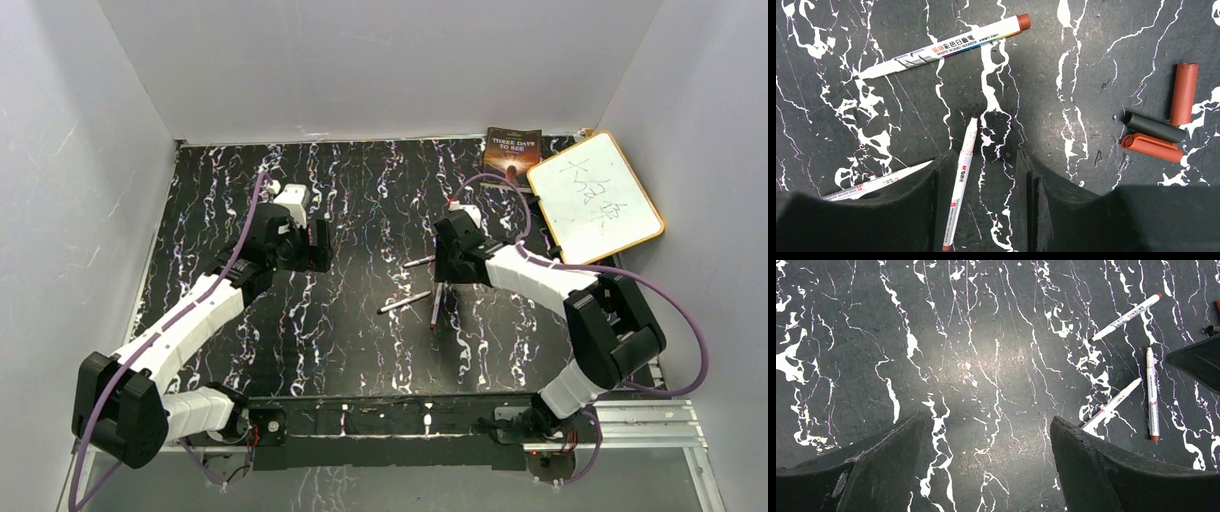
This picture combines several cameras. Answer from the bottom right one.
distant one of the spot at pixel x=945, y=330, the pens at x=1127, y=315 ... the pens at x=1127, y=315
sensor-to-spot at pixel x=1125, y=370 distance ... 335 millimeters
3D dist the spot at pixel x=901, y=271 to the pens at x=1127, y=315 ... 294 millimeters
camera-to-spot at pixel x=906, y=463 distance ... 116 millimeters
the spot at pixel x=832, y=358 distance to camera ... 251 millimeters
distance from camera to the spot at pixel x=959, y=428 ... 278 millimeters
the spot at pixel x=901, y=271 z distance from camera ... 272 millimeters
